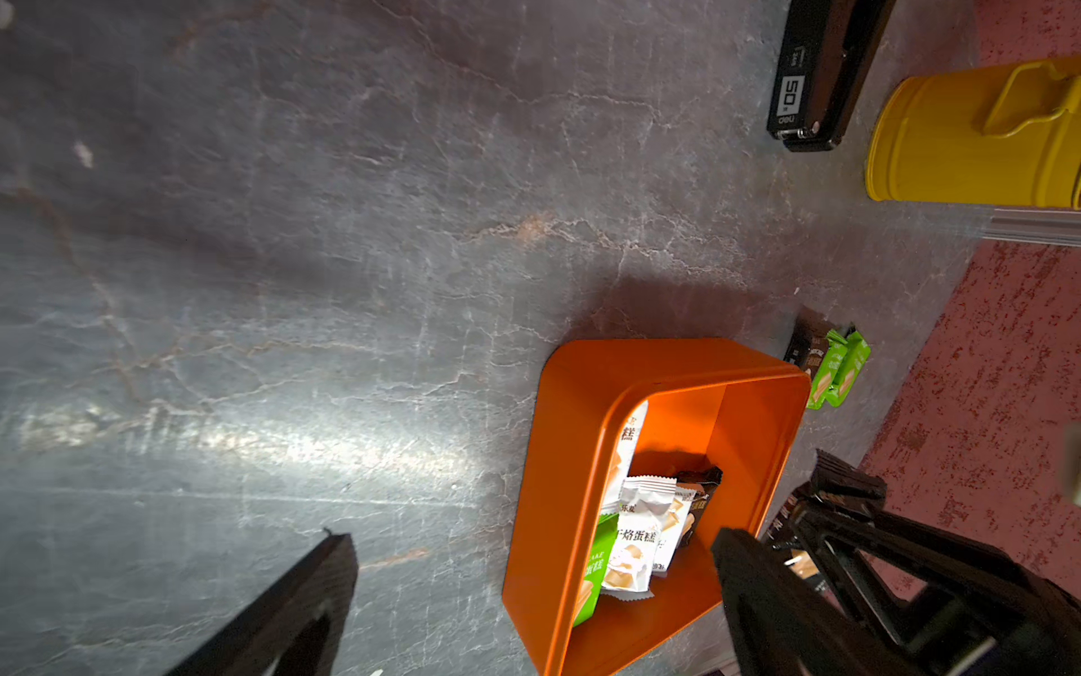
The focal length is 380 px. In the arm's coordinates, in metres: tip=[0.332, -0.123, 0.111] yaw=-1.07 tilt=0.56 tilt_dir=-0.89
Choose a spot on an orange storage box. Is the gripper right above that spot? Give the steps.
Orange storage box: pixel (707, 367)
Where the gripper would land: (422, 383)
Gap right in the picture ≈ 0.141 m
Gap up in the picture ≈ -0.010 m (as if seen from straight overhead; perspective puts the point's pixel above the landing spot)
Picture right, in the arm's axes = (cos(yaw), sin(yaw)) = (cos(-1.07), sin(-1.07)) = (0.480, -0.877)
Picture up, in the arm's axes = (-sin(yaw), cos(yaw)) = (0.877, 0.480)
Move = gap right × picture right + gap up × picture up = 0.141 × (0.480, -0.877) + (-0.010) × (0.877, 0.480) = (0.059, -0.128) m
Target = tip + move = (0.332, -0.123) + (0.059, -0.128) = (0.391, -0.251) m
Length of the move = √(0.059² + (-0.128)²) = 0.141 m
Lined up (within 0.02 m)? 0.141 ≥ 0.02, so no
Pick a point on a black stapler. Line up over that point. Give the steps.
Black stapler: pixel (831, 29)
Where the gripper would land: (422, 383)
Gap right in the picture ≈ 0.233 m
Gap up in the picture ≈ 0.152 m
Picture right, in the arm's axes = (cos(yaw), sin(yaw)) = (cos(-1.07), sin(-1.07)) = (0.480, -0.877)
Picture up, in the arm's axes = (-sin(yaw), cos(yaw)) = (0.877, 0.480)
Move = gap right × picture right + gap up × picture up = 0.233 × (0.480, -0.877) + 0.152 × (0.877, 0.480) = (0.245, -0.131) m
Target = tip + move = (0.332, -0.123) + (0.245, -0.131) = (0.577, -0.254) m
Length of the move = √(0.245² + (-0.131)²) = 0.278 m
Lined up before moving (within 0.02 m)? 0.278 ≥ 0.02, so no
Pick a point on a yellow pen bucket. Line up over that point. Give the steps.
Yellow pen bucket: pixel (977, 134)
Where the gripper would land: (422, 383)
Gap right in the picture ≈ 0.374 m
Gap up in the picture ≈ 0.106 m
Picture right, in the arm's axes = (cos(yaw), sin(yaw)) = (cos(-1.07), sin(-1.07)) = (0.480, -0.877)
Picture up, in the arm's axes = (-sin(yaw), cos(yaw)) = (0.877, 0.480)
Move = gap right × picture right + gap up × picture up = 0.374 × (0.480, -0.877) + 0.106 × (0.877, 0.480) = (0.272, -0.277) m
Target = tip + move = (0.332, -0.123) + (0.272, -0.277) = (0.604, -0.400) m
Length of the move = √(0.272² + (-0.277)²) = 0.388 m
Lined up before moving (within 0.02 m)? 0.388 ≥ 0.02, so no
